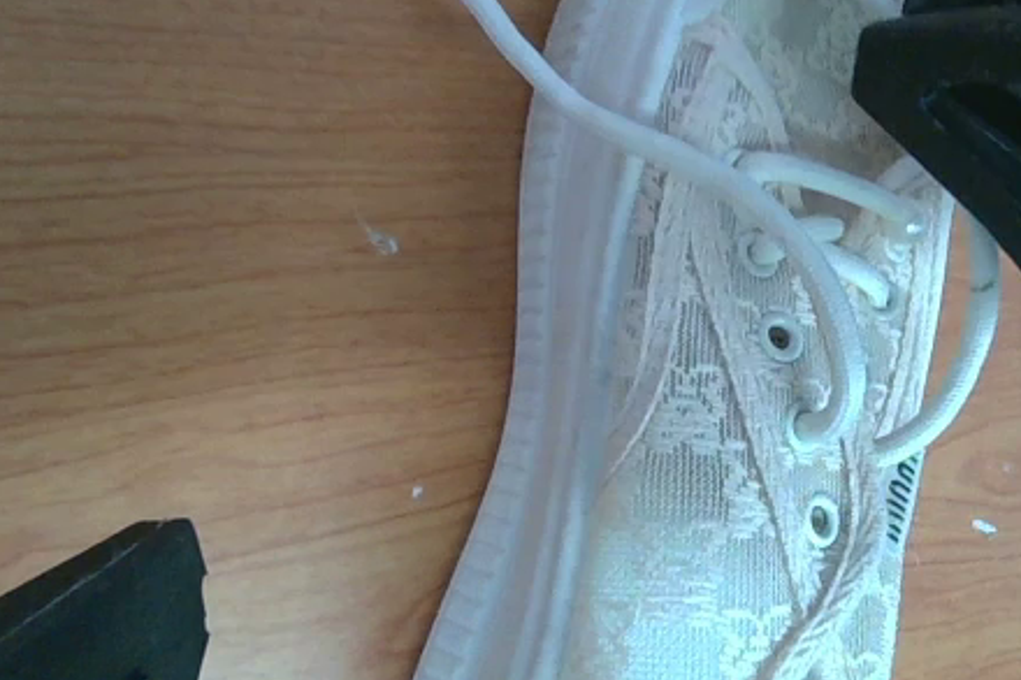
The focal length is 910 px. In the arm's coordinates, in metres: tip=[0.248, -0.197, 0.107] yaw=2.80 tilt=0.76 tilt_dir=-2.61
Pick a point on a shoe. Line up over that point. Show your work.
Shoe: at (664, 623)
Going straight down, the gripper lands at: (367, 477)
Gap right in the picture ≈ 0.027 m
Gap up in the picture ≈ -0.016 m
Picture right, in the arm's axes = (cos(yaw), sin(yaw)) = (cos(2.80), sin(2.80)) = (-0.942, 0.335)
Picture up, in the arm's axes = (-sin(yaw), cos(yaw)) = (-0.335, -0.942)
Move = gap right · picture right + gap up · picture up = 0.027 · (-0.942, 0.335) + (-0.016) · (-0.335, -0.942) = (-0.020, 0.024) m
New position = tip + move = (0.248, -0.197) + (-0.020, 0.024) = (0.228, -0.173) m
Length of the move = √((-0.020)² + 0.024²) = 0.031 m
Already lined up (within 0.02 m)? 0.031 ≥ 0.02, so no
